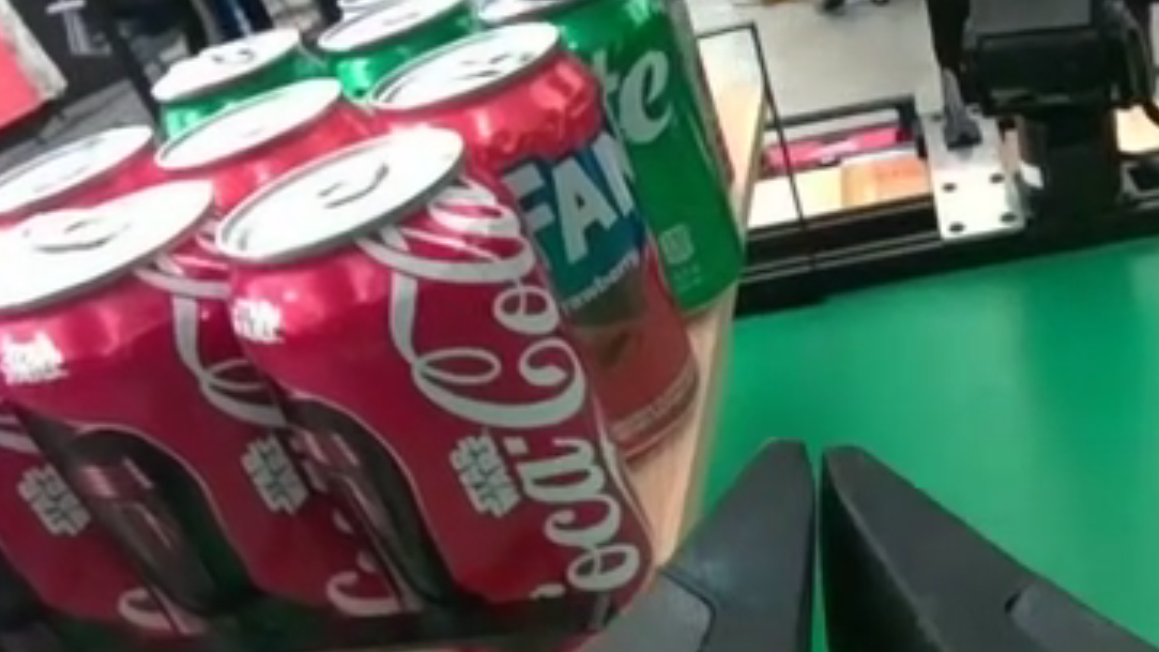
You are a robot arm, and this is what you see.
If a gripper meant to grasp the leftmost of the green Sprite can seen at (605, 8) or the red Coca-Cola can seen at (399, 322) in the image slipped onto the other one, which did it end up grasping? the green Sprite can
Putting the red Coca-Cola can seen at (399, 322) and the green Sprite can seen at (605, 8) in a lunchbox without changing their sideways order in the image, on which side does the green Sprite can seen at (605, 8) end up: left or right? right
Suppose the image is mirrored top-to-bottom; is the red Coca-Cola can seen at (399, 322) then positioned lower in it than the green Sprite can seen at (605, 8)? no
Would it be incorrect to say the green Sprite can seen at (605, 8) sits farther from the lens than the red Coca-Cola can seen at (399, 322)? no
Assuming they are the same real size, which would fill less of this camera's frame, the red Coca-Cola can seen at (399, 322) or the green Sprite can seen at (605, 8)? the green Sprite can
